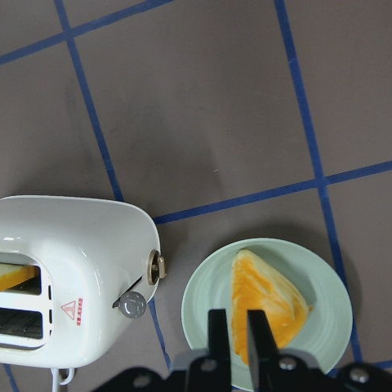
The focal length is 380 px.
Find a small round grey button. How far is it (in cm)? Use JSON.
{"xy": [133, 304], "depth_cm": 33.1}
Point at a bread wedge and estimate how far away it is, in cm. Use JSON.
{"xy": [267, 301], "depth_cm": 41.8}
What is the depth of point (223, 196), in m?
0.451
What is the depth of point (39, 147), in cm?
47.5
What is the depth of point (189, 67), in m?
0.427
